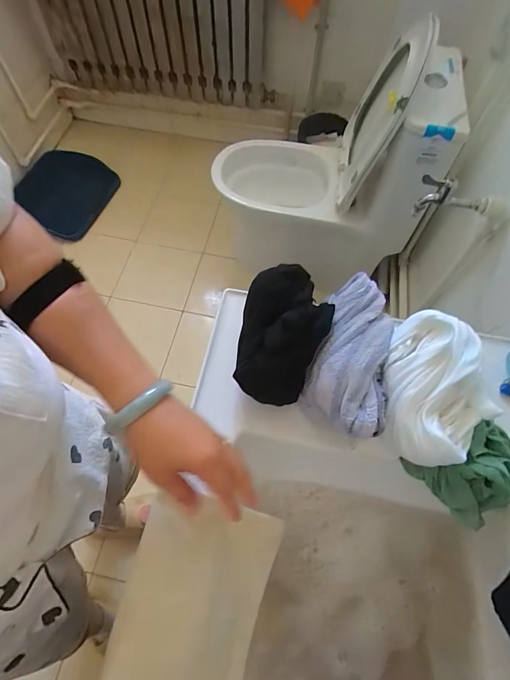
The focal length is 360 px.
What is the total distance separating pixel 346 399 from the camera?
37.7cm

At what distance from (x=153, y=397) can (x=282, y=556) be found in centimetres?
28.0

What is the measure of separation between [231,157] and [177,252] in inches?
18.34

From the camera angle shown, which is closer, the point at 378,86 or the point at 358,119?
the point at 378,86

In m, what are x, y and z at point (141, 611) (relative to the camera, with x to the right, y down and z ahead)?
(-0.110, 0.265, 0.355)

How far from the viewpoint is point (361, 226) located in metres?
1.150

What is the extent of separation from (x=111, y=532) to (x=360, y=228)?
3.910ft

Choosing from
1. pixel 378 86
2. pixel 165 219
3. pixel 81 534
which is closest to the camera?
pixel 81 534

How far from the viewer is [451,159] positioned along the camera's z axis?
90.0cm

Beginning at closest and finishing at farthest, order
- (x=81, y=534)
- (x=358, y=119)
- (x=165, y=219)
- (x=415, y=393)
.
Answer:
(x=415, y=393)
(x=81, y=534)
(x=358, y=119)
(x=165, y=219)

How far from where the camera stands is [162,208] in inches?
61.50

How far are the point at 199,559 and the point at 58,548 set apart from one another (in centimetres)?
14.3

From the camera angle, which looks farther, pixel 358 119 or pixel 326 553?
pixel 358 119

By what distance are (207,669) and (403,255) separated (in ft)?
4.160

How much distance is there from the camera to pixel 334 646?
1.329 feet

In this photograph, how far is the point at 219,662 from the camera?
36.1cm

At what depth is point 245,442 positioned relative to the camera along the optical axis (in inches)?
17.48

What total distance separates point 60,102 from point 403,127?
5.310 ft

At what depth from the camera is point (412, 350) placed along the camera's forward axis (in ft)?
1.256

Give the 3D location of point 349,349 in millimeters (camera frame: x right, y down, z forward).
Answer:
(102, 10, 393)

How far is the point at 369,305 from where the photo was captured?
42.5 centimetres

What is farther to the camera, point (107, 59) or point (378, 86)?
point (107, 59)

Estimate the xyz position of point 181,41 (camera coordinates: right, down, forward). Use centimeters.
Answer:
(-26.3, -106.2, 129.4)
